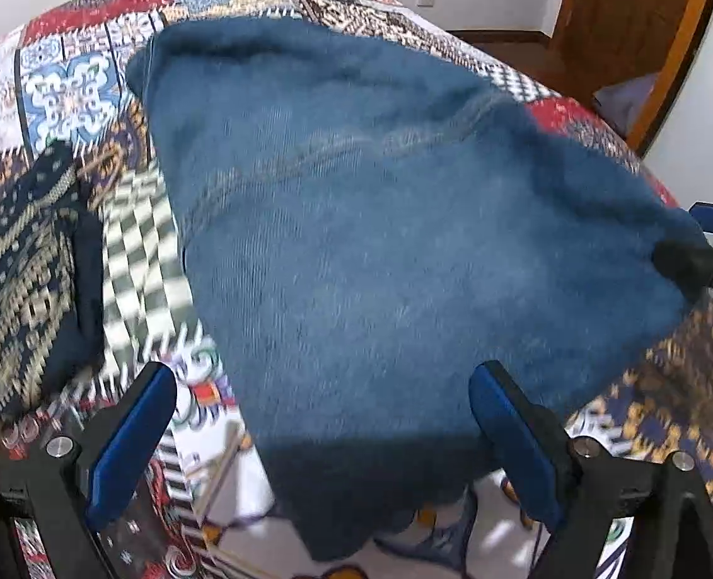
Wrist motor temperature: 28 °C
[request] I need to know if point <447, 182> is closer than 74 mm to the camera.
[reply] no
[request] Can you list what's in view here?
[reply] A large blue cloth, a colorful patterned cover, a dark patterned cloth, black gripper parts, a wooden door and white walls.
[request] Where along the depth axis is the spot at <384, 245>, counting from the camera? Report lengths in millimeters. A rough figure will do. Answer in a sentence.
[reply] The distance between the lens and the spot at <384, 245> is 142 mm.
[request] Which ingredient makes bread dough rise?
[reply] Yeast
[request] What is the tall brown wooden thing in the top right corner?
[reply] Door
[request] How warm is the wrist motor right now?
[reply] 28 °C
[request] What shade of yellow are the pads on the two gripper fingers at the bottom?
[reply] Blue
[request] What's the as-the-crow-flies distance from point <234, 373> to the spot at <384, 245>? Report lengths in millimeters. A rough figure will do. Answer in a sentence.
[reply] Measured point to point, point <234, 373> and the spot at <384, 245> are 71 mm apart.
